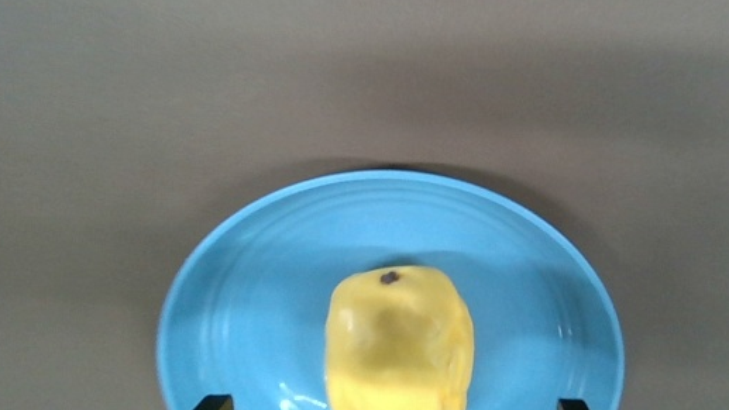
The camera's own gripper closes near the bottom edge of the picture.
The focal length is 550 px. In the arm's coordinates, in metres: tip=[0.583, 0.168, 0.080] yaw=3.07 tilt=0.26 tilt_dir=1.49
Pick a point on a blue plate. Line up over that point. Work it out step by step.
Blue plate: pixel (243, 320)
Spot straight below the gripper: (404, 348)
Offset right in the picture ≈ -0.072 m
Offset up in the picture ≈ -0.015 m, ignoring height (the point only appears above the landing spot because of the viewpoint)
Picture right, in the arm's axes = (cos(yaw), sin(yaw)) = (cos(3.07), sin(3.07)) = (-0.997, 0.072)
Picture up, in the arm's axes = (-sin(yaw), cos(yaw)) = (-0.072, -0.997)
Move = offset right * picture right + offset up * picture up = -0.072 * (-0.997, 0.072) + (-0.015) * (-0.072, -0.997) = (0.073, 0.010) m
Goal = tip + move = (0.583, 0.168) + (0.073, 0.010) = (0.656, 0.178) m
Distance to move = sqrt(0.073^2 + 0.010^2) = 0.074 m
Lined up before moving (within 0.02 m)? 0.074 >= 0.02, so no
